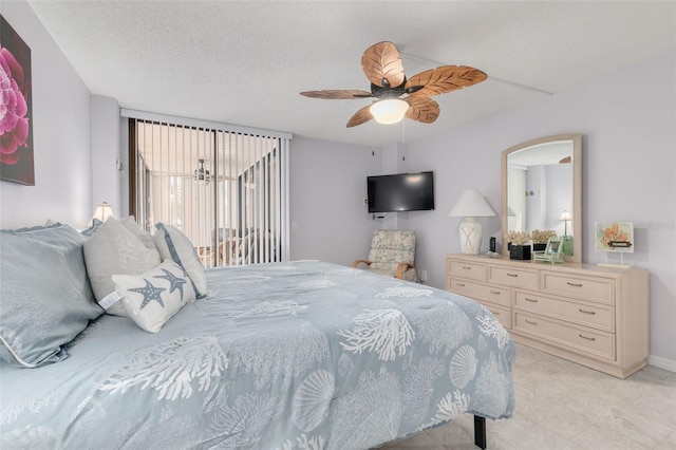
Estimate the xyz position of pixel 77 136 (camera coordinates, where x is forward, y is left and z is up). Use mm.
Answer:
(2713, 2259, 765)

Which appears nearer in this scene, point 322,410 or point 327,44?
point 322,410

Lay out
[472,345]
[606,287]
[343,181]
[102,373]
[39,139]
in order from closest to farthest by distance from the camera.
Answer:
[102,373], [472,345], [39,139], [606,287], [343,181]

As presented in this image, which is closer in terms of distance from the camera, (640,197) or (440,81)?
(440,81)

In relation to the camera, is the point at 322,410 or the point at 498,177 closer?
the point at 322,410

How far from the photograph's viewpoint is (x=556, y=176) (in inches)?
125

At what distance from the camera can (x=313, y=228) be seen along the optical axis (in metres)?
4.88

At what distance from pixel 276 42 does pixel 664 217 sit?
3.31 metres

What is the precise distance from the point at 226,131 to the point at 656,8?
414cm

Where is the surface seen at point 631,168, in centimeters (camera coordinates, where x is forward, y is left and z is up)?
(268, -251, 48)

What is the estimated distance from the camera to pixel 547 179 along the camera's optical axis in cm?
325

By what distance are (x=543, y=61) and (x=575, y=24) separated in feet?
1.60

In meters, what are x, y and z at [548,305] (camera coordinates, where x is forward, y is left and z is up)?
(2.80, -1.89, -0.72)

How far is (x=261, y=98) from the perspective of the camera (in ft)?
10.8

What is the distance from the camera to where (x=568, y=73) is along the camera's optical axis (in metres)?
2.77

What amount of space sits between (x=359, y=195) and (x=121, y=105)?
3408 millimetres

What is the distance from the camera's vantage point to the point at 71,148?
255 cm

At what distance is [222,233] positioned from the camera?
4.25 m

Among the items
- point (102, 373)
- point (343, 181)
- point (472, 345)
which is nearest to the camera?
point (102, 373)

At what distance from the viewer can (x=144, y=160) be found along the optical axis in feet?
13.7

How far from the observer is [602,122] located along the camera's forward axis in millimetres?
2855

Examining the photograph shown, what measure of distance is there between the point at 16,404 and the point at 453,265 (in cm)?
372

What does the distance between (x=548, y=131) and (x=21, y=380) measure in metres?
4.16
